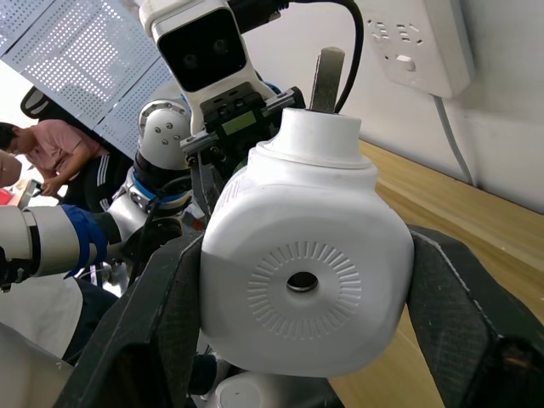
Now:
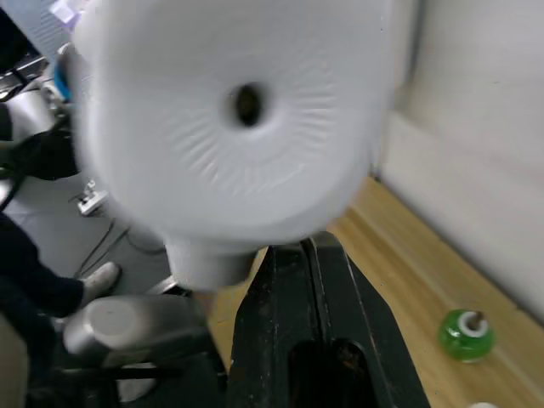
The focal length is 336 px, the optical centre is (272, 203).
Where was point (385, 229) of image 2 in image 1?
[510, 241]
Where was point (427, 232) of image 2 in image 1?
out of view
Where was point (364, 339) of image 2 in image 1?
on the gripper
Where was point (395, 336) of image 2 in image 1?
on the gripper
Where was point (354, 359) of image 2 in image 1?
on the gripper
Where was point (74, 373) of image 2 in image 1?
out of view
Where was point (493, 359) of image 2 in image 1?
out of view
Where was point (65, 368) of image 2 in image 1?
out of view
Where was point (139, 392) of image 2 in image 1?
out of view
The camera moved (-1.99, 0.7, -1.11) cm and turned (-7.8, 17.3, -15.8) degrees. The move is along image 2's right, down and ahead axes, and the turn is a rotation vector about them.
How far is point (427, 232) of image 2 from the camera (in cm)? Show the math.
In image 1: out of view, so can't triangulate
Depth by eye: about 41.0 cm
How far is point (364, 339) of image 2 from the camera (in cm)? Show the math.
In image 1: it moves with the camera, so can't triangulate
Depth by eye: about 5.8 cm
